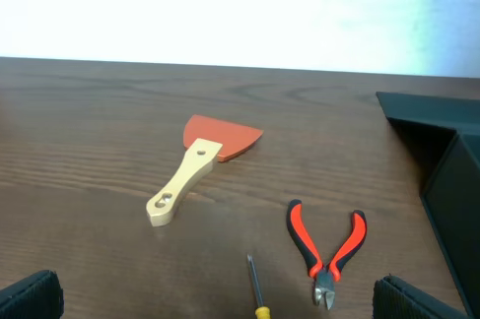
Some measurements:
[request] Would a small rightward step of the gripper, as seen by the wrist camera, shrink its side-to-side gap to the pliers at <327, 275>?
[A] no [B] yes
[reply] B
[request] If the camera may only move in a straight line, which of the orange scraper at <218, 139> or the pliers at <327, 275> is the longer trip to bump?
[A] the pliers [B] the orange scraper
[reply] B
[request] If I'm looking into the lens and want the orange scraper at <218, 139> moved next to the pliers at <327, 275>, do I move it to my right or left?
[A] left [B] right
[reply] A
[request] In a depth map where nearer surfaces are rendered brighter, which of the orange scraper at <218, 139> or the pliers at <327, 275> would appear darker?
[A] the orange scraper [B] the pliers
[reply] A
